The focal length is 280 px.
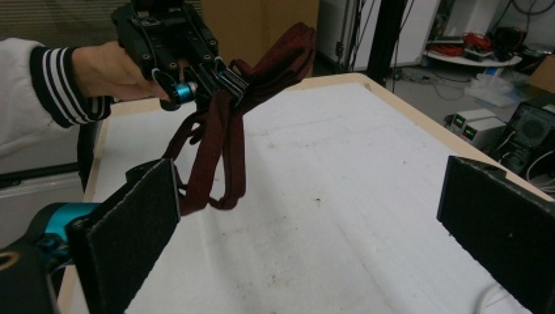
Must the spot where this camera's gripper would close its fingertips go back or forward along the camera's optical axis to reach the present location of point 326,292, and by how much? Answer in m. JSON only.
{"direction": "forward", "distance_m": 0.144}

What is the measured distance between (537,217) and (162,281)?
27.6 centimetres

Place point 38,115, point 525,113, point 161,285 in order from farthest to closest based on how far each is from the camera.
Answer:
point 525,113 > point 38,115 > point 161,285

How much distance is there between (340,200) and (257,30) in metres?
1.654

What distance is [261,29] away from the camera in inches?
69.38

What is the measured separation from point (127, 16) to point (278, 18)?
5.622 ft

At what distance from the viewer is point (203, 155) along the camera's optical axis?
15.6cm

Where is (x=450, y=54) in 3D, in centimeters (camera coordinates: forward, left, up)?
(251.5, -155.3, 92.2)

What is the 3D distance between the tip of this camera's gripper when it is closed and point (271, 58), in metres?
0.072

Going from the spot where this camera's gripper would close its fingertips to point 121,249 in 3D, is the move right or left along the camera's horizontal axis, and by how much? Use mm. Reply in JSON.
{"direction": "left", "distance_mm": 44}

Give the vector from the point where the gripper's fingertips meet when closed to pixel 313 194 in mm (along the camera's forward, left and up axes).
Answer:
(243, -37, -38)

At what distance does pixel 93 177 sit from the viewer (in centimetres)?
37.6

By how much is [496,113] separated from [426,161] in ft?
6.656

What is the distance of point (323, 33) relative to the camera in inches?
89.62

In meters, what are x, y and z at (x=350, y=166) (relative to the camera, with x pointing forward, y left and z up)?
(0.399, -0.103, -0.013)

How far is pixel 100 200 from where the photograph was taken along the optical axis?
342 mm

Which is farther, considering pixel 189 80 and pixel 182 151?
pixel 182 151

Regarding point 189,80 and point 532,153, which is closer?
point 189,80

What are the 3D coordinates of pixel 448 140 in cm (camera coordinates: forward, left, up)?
(49.0, -29.7, 2.9)

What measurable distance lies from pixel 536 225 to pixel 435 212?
302 millimetres

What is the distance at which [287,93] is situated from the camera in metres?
0.586

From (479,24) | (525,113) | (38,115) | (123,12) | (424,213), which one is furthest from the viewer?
(479,24)

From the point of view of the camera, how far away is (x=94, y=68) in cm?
27.2

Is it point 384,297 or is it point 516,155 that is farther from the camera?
point 516,155

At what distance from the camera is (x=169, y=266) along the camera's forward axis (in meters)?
0.273

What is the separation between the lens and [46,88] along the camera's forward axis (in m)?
0.270

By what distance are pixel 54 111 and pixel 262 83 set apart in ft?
0.834
